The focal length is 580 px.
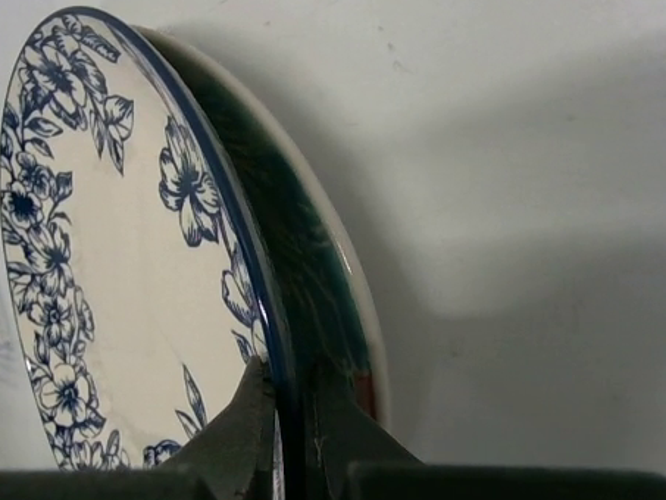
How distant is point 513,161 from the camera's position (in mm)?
134

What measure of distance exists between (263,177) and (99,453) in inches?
7.30

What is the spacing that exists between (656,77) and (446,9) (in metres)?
0.047

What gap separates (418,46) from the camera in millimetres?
142

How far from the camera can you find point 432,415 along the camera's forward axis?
6.48 inches

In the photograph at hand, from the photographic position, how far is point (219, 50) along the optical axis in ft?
0.613

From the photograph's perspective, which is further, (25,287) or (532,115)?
(25,287)

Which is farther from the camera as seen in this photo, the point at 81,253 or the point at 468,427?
the point at 81,253

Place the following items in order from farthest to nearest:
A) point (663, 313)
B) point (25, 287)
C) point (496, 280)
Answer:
1. point (25, 287)
2. point (496, 280)
3. point (663, 313)

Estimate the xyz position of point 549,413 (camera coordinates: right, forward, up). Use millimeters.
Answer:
(52, 142, -40)

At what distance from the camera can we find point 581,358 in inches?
5.26

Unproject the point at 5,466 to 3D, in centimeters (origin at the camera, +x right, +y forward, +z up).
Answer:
(-29.5, 49.0, -19.5)

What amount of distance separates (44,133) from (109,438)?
0.138 m

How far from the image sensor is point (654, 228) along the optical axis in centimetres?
11.9

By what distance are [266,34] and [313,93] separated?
0.025 m

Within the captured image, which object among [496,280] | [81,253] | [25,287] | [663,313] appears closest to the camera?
[663,313]

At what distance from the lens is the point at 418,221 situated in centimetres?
15.3

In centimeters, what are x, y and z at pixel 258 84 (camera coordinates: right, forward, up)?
(-2.3, 17.9, 5.1)

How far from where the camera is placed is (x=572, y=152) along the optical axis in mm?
125

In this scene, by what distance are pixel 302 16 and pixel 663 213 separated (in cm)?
10.4

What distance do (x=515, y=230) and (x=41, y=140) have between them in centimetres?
19.6

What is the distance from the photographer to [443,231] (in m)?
0.149
